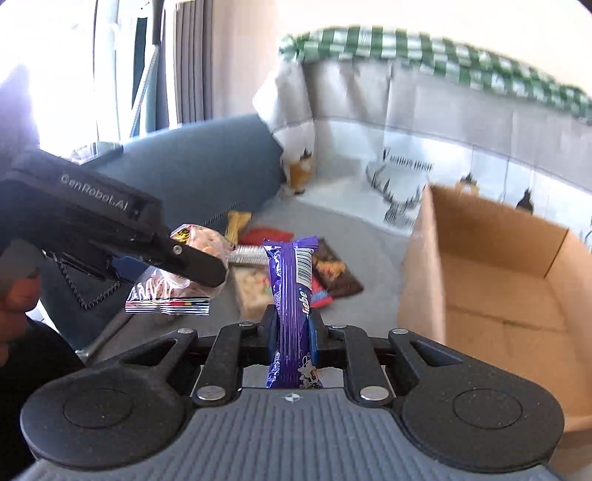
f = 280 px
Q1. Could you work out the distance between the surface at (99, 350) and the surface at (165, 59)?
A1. 79.4 cm

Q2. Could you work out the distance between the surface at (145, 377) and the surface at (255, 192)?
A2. 50.2 cm

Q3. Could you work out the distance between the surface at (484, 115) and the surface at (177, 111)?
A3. 84.9 cm

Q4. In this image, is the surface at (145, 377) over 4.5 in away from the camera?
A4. nope

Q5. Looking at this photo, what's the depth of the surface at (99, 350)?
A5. 23.5 cm

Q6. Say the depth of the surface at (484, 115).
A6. 47.6 cm

